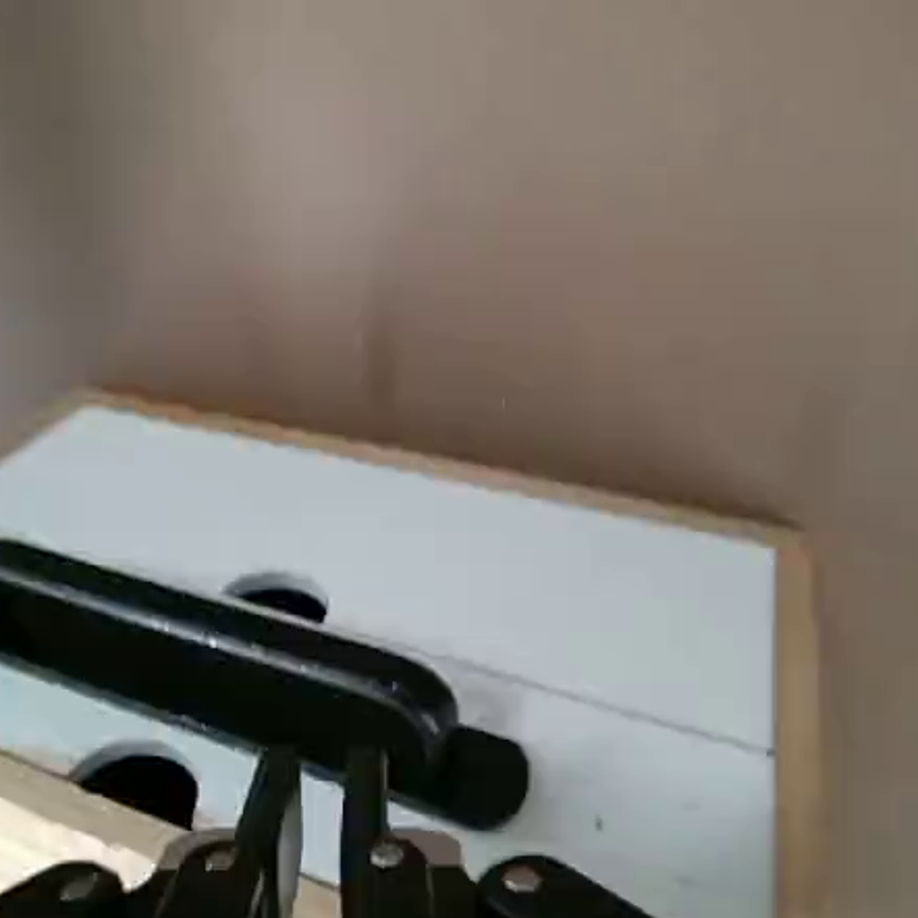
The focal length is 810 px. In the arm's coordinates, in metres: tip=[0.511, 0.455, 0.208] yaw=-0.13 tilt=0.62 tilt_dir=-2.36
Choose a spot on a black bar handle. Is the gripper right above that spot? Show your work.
Black bar handle: at (212, 659)
Going straight down, the gripper lands at: (559, 370)
Error right in the picture ≈ -0.054 m
Error up in the picture ≈ -0.024 m
Picture right, in the arm's axes = (cos(yaw), sin(yaw)) = (cos(-0.13), sin(-0.13)) = (0.992, -0.130)
Picture up, in the arm's axes = (-sin(yaw), cos(yaw)) = (0.130, 0.992)
Move = error right × picture right + error up × picture up = -0.054 × (0.992, -0.130) + (-0.024) × (0.130, 0.992) = (-0.057, -0.017) m
Target = tip + move = (0.511, 0.455) + (-0.057, -0.017) = (0.454, 0.438) m
Distance to move = √((-0.057)² + (-0.017)²) = 0.059 m
Lined up (within 0.02 m)? 0.059 ≥ 0.02, so no
